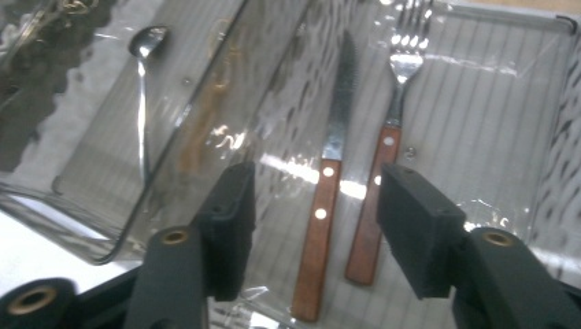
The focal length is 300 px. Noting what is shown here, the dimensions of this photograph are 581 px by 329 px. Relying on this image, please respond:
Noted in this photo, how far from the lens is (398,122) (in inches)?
8.01

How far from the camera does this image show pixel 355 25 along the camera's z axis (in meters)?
0.236

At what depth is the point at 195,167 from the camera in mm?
172

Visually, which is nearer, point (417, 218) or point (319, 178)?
point (417, 218)

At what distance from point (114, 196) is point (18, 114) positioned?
0.086 metres

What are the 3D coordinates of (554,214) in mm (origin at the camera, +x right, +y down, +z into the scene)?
(134, 25, 150)

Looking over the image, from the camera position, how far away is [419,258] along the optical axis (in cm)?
7.4

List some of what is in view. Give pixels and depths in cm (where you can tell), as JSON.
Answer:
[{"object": "fork", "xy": [378, 185]}, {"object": "spoon", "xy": [143, 103], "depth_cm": 25.7}, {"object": "knife", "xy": [328, 191], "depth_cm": 19.6}]

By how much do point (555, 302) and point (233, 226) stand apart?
0.063 m

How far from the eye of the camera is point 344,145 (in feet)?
0.682

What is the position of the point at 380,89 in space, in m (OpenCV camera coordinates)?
(0.066, -0.054, 0.217)

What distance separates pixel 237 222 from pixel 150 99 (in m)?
0.222

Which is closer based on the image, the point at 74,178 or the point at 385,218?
the point at 385,218

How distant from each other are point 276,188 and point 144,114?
138mm

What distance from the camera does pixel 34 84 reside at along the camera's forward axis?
0.217 meters

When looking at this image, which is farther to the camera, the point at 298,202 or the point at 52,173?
the point at 52,173

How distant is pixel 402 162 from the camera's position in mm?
197

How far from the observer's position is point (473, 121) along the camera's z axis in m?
0.195
